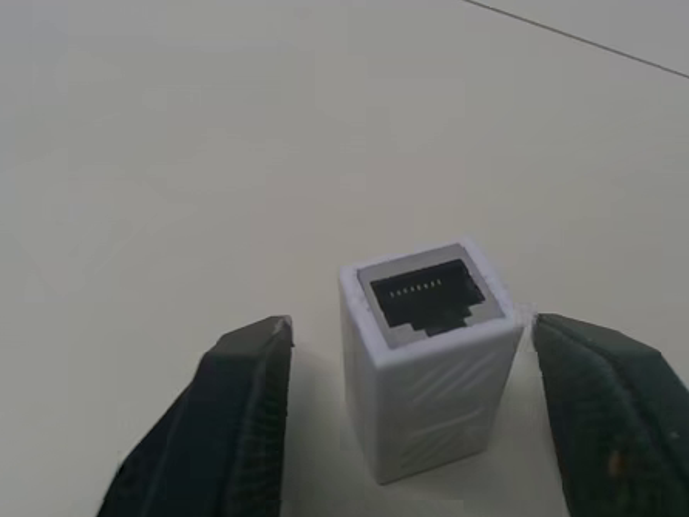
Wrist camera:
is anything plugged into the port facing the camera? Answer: No, it's empty
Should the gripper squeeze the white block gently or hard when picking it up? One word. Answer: Gently
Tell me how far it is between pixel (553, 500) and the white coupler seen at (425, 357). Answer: approx. 3.5 cm
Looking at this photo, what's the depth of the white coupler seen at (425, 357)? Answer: approx. 7.9 cm
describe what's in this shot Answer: A small white block with a network-style socket on top stands on a pale surface between two dark gripper fingers.
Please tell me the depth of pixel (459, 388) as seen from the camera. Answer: approx. 8.4 cm
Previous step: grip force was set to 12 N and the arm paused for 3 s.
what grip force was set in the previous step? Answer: The grip force was set to 12 N.
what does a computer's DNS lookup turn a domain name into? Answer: An IP address
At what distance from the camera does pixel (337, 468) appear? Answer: approx. 9.8 cm
